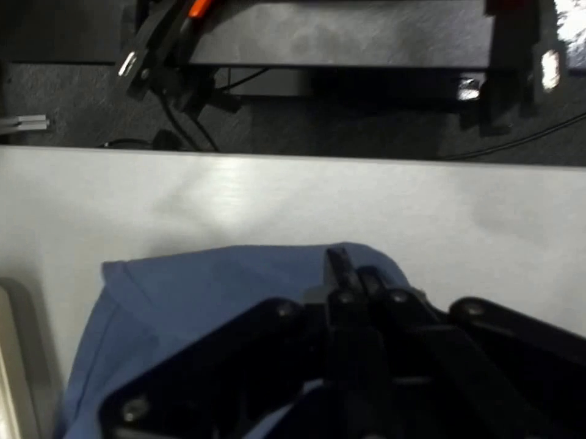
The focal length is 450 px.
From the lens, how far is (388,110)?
1.05 meters

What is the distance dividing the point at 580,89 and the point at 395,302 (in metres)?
1.07

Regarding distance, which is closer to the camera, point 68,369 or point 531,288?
point 531,288

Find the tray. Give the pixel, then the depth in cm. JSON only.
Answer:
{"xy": [5, 332], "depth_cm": 37.2}

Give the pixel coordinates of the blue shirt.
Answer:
[211, 281]

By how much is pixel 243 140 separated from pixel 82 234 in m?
0.78

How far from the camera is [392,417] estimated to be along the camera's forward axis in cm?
7.6

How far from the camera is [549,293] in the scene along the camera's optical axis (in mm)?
312

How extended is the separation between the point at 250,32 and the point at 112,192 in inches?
6.74

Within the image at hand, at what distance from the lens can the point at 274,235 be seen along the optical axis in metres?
0.34

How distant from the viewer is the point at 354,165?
0.32m

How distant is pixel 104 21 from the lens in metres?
0.35

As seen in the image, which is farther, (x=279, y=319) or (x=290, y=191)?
(x=290, y=191)

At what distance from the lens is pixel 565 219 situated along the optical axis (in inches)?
11.96

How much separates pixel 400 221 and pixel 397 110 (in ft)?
2.59

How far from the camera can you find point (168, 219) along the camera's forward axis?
0.36 meters

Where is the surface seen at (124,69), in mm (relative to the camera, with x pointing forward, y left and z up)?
(321, 123, 110)

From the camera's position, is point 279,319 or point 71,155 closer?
point 279,319

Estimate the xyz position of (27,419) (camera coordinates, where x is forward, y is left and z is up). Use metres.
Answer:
(0.386, 0.238, -0.179)
